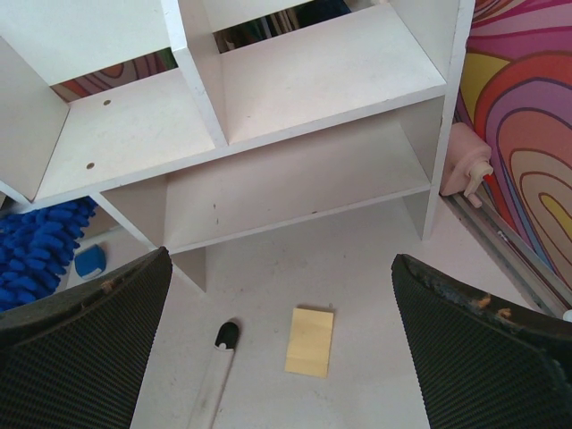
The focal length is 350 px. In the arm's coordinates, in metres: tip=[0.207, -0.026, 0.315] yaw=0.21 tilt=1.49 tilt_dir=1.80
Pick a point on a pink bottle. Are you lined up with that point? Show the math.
Pink bottle: pixel (467, 165)
Going straight down, the gripper lands at: (350, 389)
Offset right in the picture ≈ 0.182 m
Offset up in the picture ≈ 0.254 m
Picture right, in the arm's axes = (cos(yaw), sin(yaw)) = (cos(0.21), sin(0.21)) = (0.978, 0.208)
Picture up, in the arm's axes = (-sin(yaw), cos(yaw)) = (-0.208, 0.978)
Move = offset right · picture right + offset up · picture up = 0.182 · (0.978, 0.208) + 0.254 · (-0.208, 0.978) = (0.125, 0.286) m
Target = tip + move = (0.207, -0.026) + (0.125, 0.286) = (0.332, 0.260) m
Length of the move = √(0.125² + 0.286²) = 0.312 m
Lined up (within 0.02 m)? 0.312 ≥ 0.02, so no
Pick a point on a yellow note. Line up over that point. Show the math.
Yellow note: pixel (310, 331)
Going straight down, the gripper lands at: (350, 389)
Offset right in the picture ≈ -0.042 m
Offset up in the picture ≈ 0.066 m
Picture right, in the arm's axes = (cos(yaw), sin(yaw)) = (cos(0.21), sin(0.21)) = (0.978, 0.208)
Picture up, in the arm's axes = (-sin(yaw), cos(yaw)) = (-0.208, 0.978)
Move = offset right · picture right + offset up · picture up = -0.042 · (0.978, 0.208) + 0.066 · (-0.208, 0.978) = (-0.055, 0.056) m
Target = tip + move = (0.207, -0.026) + (-0.055, 0.056) = (0.152, 0.030) m
Length of the move = √((-0.055)² + 0.056²) = 0.078 m
Lined up already (within 0.02 m)? 0.078 ≥ 0.02, so no
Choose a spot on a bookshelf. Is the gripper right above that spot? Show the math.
Bookshelf: pixel (320, 120)
Going straight down, the gripper lands at: (350, 389)
Offset right in the picture ≈ 0.014 m (as if seen from straight overhead; perspective puts the point's pixel left of the landing spot)
Offset up in the picture ≈ 0.160 m
Picture right, in the arm's axes = (cos(yaw), sin(yaw)) = (cos(0.21), sin(0.21)) = (0.978, 0.208)
Picture up, in the arm's axes = (-sin(yaw), cos(yaw)) = (-0.208, 0.978)
Move = offset right · picture right + offset up · picture up = 0.014 · (0.978, 0.208) + 0.160 · (-0.208, 0.978) = (-0.020, 0.159) m
Target = tip + move = (0.207, -0.026) + (-0.020, 0.159) = (0.187, 0.133) m
Length of the move = √((-0.020)² + 0.159²) = 0.160 m
Lined up (within 0.02 m)? 0.160 ≥ 0.02, so no
